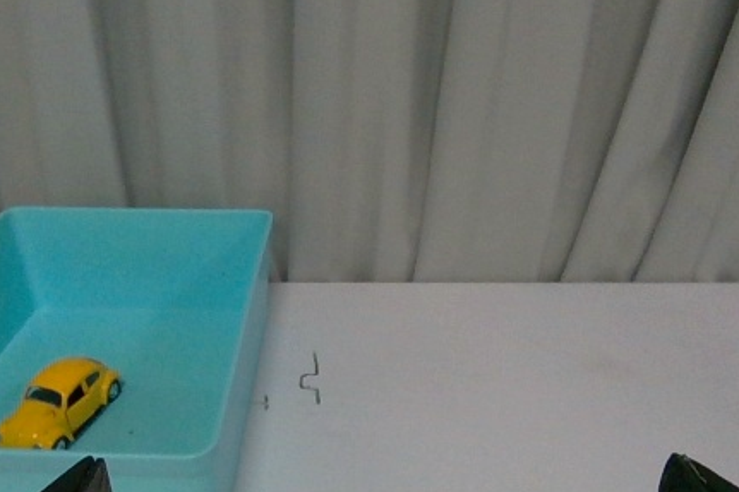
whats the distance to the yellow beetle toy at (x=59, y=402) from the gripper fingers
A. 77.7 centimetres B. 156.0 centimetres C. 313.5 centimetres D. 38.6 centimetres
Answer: D. 38.6 centimetres
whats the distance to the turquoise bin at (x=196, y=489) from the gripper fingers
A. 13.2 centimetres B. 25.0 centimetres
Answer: B. 25.0 centimetres
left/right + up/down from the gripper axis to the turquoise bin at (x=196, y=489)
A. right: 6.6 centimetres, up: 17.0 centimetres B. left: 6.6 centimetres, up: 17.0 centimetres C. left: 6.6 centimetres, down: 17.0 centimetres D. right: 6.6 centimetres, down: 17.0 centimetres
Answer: C. left: 6.6 centimetres, down: 17.0 centimetres
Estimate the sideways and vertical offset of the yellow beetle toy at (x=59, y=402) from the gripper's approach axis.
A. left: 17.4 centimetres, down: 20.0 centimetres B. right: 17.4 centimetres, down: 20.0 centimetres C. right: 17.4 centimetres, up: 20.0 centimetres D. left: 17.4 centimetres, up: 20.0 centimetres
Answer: A. left: 17.4 centimetres, down: 20.0 centimetres
